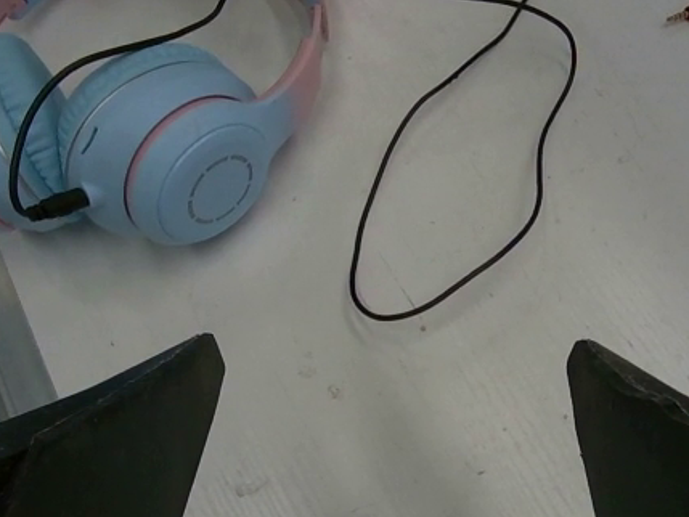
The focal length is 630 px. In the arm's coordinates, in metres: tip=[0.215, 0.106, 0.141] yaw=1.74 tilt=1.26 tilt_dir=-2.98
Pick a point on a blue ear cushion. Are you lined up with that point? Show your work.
Blue ear cushion: pixel (10, 74)
Going straight down, the gripper lands at: (397, 433)
Offset right in the picture ≈ -0.152 m
Offset up in the picture ≈ 0.122 m
Picture right, in the arm's axes = (cos(yaw), sin(yaw)) = (cos(1.74), sin(1.74)) = (-0.168, 0.986)
Picture up, in the arm's axes = (-sin(yaw), cos(yaw)) = (-0.986, -0.168)
Move = offset right * picture right + offset up * picture up = -0.152 * (-0.168, 0.986) + 0.122 * (-0.986, -0.168) = (-0.095, -0.170) m
New position = tip + move = (0.215, 0.106) + (-0.095, -0.170) = (0.120, -0.064) m
Length of the move = sqrt((-0.095)^2 + (-0.170)^2) = 0.195 m
Lined up (within 0.02 m)? 0.195 >= 0.02, so no
